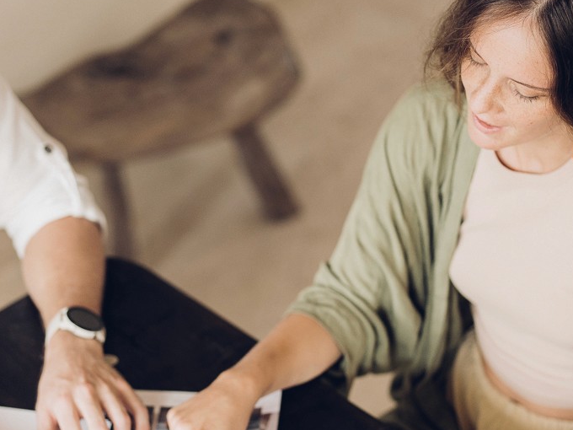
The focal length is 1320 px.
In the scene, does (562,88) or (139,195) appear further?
(139,195)

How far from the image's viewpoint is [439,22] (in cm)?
165

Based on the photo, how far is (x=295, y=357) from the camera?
63.7 inches

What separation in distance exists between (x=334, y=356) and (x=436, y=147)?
297 millimetres

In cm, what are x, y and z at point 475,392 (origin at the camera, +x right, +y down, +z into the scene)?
(26, 25, 182)

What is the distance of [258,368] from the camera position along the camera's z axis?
61.7 inches

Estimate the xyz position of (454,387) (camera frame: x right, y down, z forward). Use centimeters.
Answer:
(24, 25, 187)

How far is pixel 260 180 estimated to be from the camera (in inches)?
124

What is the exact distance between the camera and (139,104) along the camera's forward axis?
9.50ft

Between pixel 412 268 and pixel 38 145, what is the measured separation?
56 cm

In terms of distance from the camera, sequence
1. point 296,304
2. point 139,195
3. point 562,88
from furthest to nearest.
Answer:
point 139,195 > point 296,304 > point 562,88

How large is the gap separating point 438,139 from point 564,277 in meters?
0.24

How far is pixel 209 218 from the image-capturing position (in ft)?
10.6

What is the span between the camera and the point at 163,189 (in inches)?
131

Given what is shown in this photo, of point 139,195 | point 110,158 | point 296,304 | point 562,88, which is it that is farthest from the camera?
point 139,195

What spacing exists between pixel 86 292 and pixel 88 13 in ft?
5.20

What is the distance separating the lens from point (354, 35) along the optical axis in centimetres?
373

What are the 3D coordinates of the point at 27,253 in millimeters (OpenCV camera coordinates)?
(-358, 53, 1809)

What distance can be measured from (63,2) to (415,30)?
3.50 ft

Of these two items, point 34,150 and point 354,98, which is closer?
point 34,150

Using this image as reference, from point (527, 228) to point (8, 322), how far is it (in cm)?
68

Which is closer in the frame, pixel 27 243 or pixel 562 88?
pixel 562 88

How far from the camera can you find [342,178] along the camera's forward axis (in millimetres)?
3299
